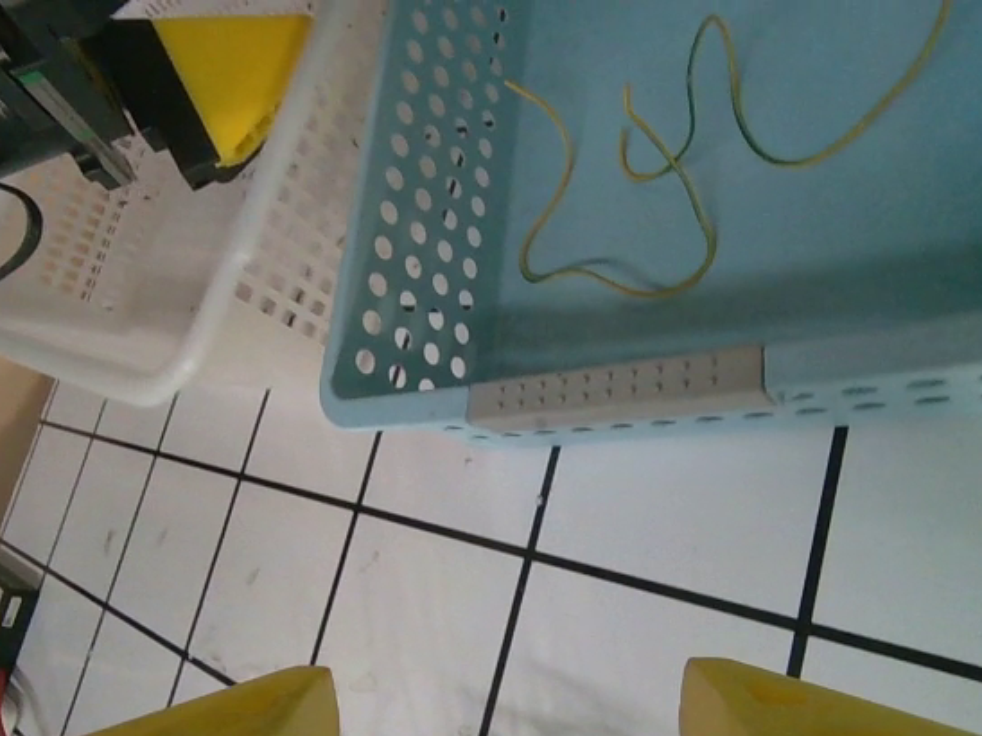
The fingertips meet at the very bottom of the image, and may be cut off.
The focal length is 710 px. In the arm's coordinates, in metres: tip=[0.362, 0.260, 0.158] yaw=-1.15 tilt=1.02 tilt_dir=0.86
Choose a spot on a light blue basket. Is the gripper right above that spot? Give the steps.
Light blue basket: pixel (882, 282)
Spot straight below the gripper: (796, 721)
Gap right in the image ≈ 0.051 m
Gap up in the image ≈ 0.124 m
Image right, in the arm's axes = (cos(yaw), sin(yaw)) = (cos(-1.15), sin(-1.15)) = (0.408, -0.913)
Image up, in the arm's axes = (-sin(yaw), cos(yaw)) = (0.913, 0.408)
Move = gap right × image right + gap up × image up = 0.051 × (0.408, -0.913) + 0.124 × (0.913, 0.408) = (0.134, 0.004) m
Target = tip + move = (0.362, 0.260) + (0.134, 0.004) = (0.496, 0.264) m
Distance to move = √(0.134² + 0.004²) = 0.134 m
Lined up (within 0.02 m)? 0.134 ≥ 0.02, so no
